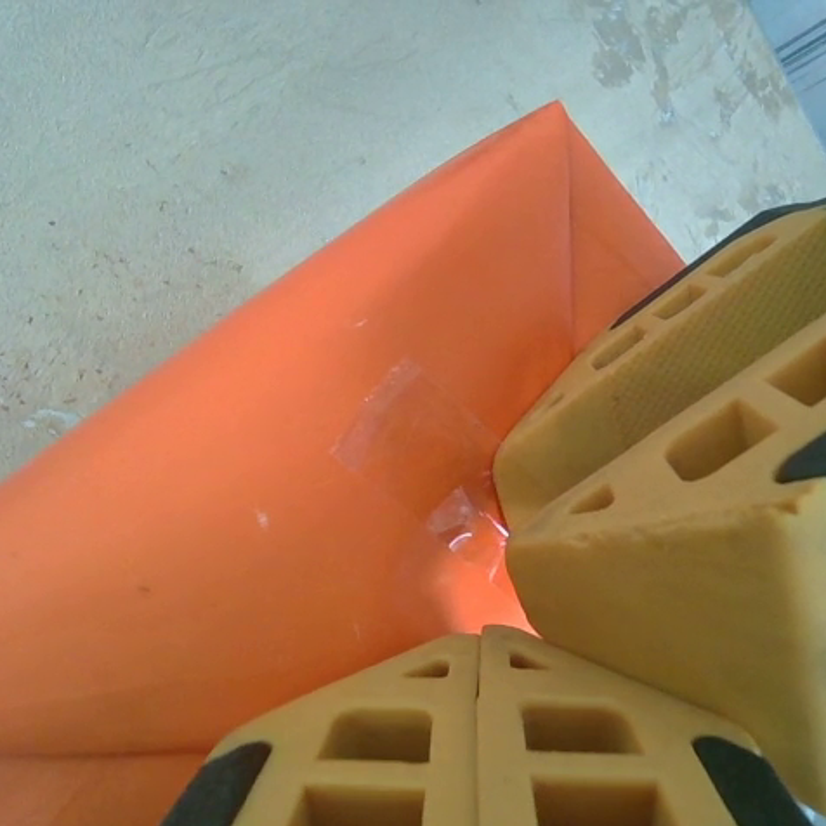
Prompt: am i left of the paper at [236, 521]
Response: No.

